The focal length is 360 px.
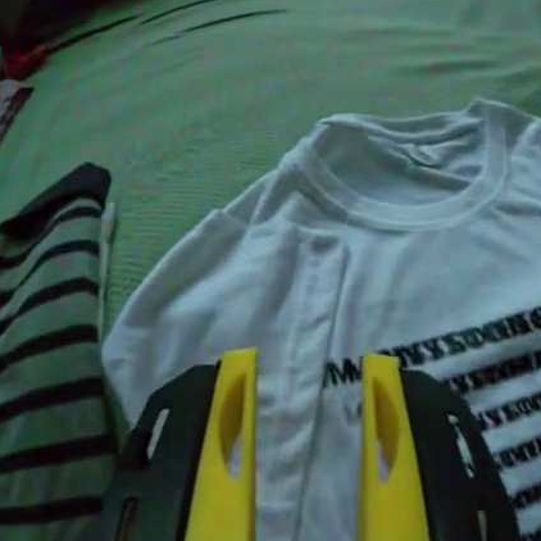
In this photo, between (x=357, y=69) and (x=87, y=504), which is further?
(x=357, y=69)

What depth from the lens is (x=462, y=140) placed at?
0.279 metres

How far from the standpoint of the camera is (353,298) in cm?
21.2

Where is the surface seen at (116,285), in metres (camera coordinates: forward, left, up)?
(0.251, 0.111, -0.006)

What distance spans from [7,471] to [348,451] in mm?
216

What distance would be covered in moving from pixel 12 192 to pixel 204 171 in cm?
28.6

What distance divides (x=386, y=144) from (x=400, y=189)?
1.61 inches

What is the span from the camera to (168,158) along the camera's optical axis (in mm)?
328

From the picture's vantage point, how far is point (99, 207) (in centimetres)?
27.1

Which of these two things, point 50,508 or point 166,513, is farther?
point 50,508

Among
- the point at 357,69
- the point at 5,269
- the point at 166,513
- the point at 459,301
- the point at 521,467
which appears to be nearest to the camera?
the point at 166,513

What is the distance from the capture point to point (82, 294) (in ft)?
0.716

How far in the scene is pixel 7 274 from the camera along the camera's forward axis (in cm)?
25.8

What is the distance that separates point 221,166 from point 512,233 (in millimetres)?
229

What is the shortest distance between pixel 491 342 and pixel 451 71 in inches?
12.84

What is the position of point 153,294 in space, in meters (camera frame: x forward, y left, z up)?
(0.204, 0.067, -0.011)

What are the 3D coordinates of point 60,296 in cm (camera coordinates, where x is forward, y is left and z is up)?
(21.6, 13.6, -1.0)

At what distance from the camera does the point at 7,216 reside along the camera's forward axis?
14.67 inches

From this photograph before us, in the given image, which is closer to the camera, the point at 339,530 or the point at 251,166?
the point at 339,530

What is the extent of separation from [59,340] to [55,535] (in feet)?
0.386

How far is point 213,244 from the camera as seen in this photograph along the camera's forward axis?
225 mm

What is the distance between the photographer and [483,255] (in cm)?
21.7

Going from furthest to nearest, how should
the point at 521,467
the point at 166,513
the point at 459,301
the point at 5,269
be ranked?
1. the point at 5,269
2. the point at 459,301
3. the point at 521,467
4. the point at 166,513
